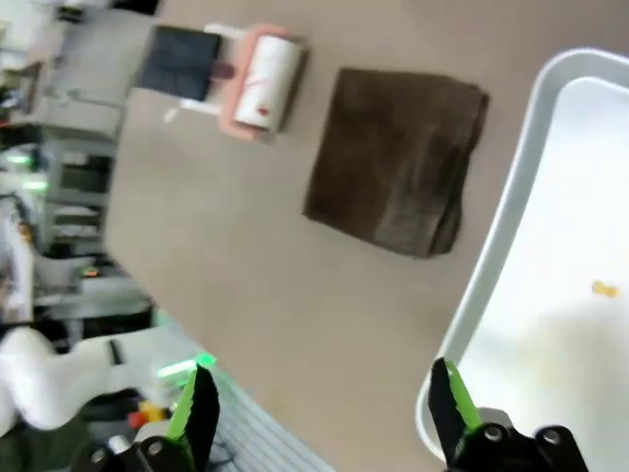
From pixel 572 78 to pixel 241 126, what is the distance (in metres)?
0.343

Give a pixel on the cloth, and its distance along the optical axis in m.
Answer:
[400, 164], 0.352 m

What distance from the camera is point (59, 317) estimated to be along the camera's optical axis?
6.283 ft

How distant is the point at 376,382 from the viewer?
1.225 ft

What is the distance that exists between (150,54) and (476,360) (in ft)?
1.542

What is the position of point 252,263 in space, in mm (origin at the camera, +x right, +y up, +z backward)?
(-76, -34, -489)

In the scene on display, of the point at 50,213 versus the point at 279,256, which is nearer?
the point at 279,256

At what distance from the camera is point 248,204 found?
19.61 inches

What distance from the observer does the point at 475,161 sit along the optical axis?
32.0 centimetres

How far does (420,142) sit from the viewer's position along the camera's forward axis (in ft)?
1.116

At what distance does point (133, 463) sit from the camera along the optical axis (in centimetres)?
8.8

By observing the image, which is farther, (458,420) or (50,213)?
(50,213)

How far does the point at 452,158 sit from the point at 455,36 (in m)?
0.122

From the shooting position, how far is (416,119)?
1.128ft

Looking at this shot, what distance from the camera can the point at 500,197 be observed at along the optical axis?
0.305 metres

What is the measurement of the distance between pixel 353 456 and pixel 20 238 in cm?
223.0

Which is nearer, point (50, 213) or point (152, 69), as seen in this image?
point (152, 69)

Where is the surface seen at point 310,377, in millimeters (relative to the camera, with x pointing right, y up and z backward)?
(-4, -157, -427)
